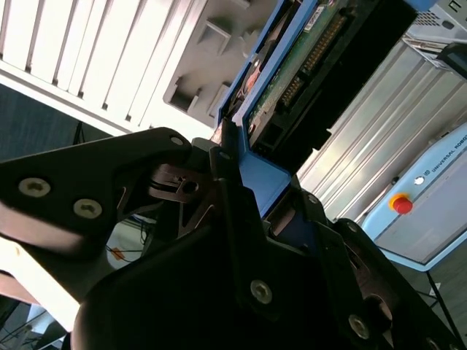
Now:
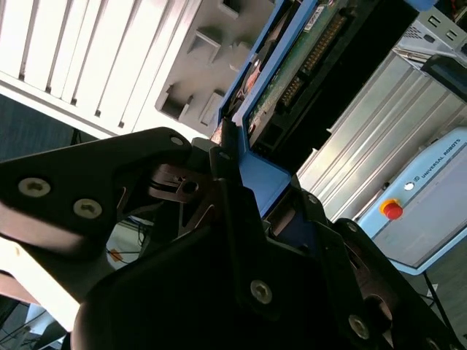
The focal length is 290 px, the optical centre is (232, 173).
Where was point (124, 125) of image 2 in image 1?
[131, 119]
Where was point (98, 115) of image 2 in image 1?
[105, 108]
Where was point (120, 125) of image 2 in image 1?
[127, 119]
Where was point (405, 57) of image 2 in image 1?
[417, 48]
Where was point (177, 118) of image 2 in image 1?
[186, 110]
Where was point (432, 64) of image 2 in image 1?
[448, 53]
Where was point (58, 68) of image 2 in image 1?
[64, 61]
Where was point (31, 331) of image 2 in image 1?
[33, 330]
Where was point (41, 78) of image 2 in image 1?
[48, 71]
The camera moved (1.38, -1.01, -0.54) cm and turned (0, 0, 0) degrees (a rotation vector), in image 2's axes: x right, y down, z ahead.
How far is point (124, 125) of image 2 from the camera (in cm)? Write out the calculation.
In image 1: (131, 119)
Lens distortion: small
Corrected for the turn = (131, 119) rotated by (0, 0, 0) degrees = (131, 119)
Parallax in x = 131 − 124 = 7 px, too small to triangulate
Depth ≈ 48.1 cm
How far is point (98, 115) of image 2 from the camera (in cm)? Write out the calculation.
In image 1: (105, 108)
Lens distortion: small
Corrected for the turn = (105, 108) rotated by (0, 0, 0) degrees = (105, 108)
Parallax in x = 105 − 98 = 7 px, too small to triangulate
Depth ≈ 47.3 cm
